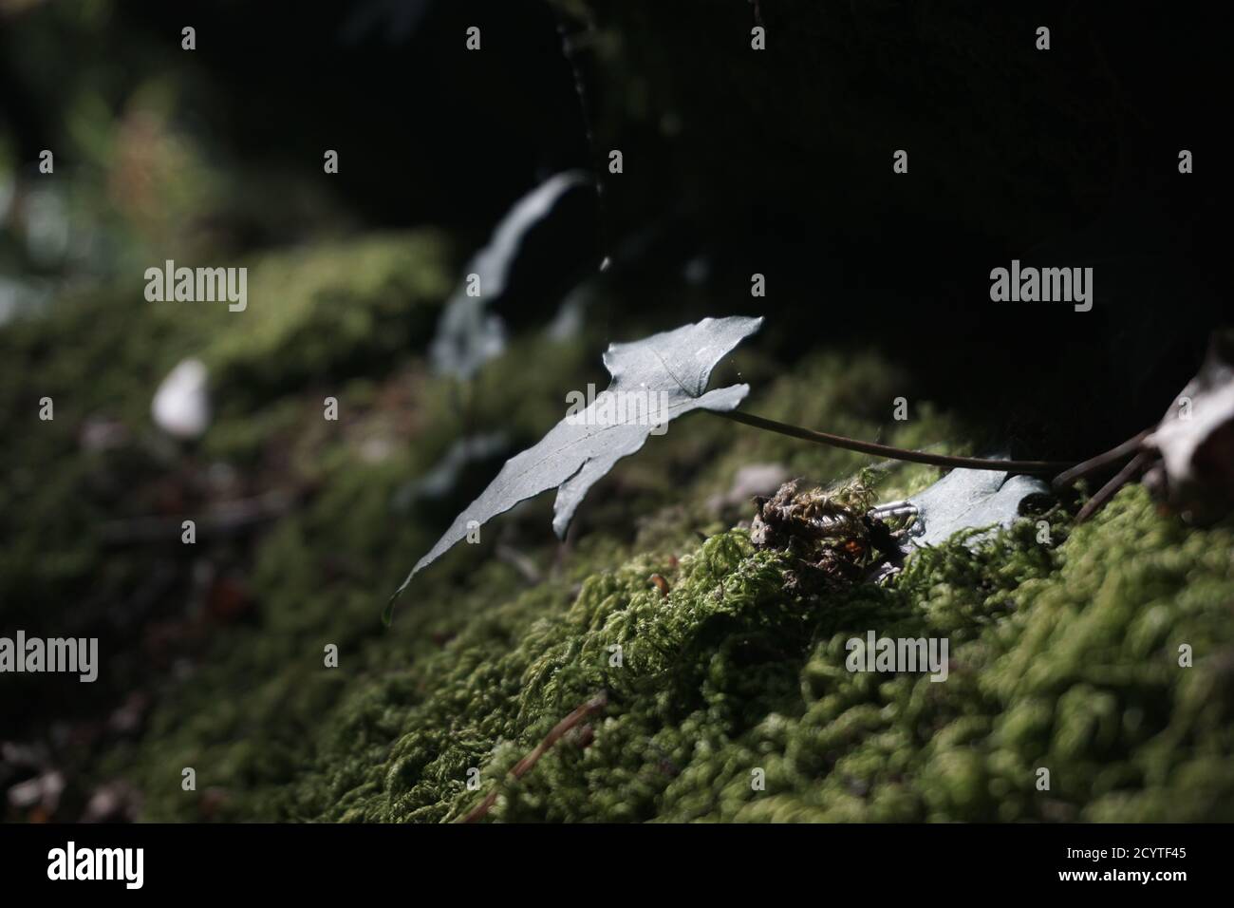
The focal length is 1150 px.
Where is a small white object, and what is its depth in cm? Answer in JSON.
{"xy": [183, 401], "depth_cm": 25.8}
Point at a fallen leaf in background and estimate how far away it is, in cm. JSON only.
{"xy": [498, 270], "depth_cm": 19.5}
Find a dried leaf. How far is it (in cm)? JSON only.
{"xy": [609, 424], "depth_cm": 12.5}
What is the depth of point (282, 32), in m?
0.306
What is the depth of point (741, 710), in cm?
12.3
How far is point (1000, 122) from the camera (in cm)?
14.8
